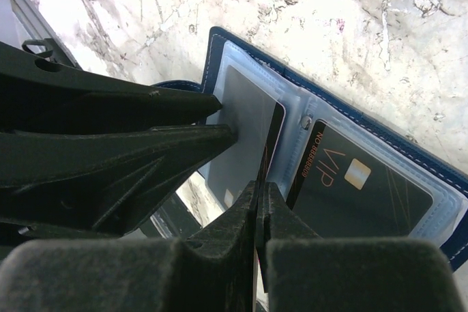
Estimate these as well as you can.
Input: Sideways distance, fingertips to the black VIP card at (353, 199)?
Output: right 3.9 cm
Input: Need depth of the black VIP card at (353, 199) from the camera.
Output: about 12.3 cm
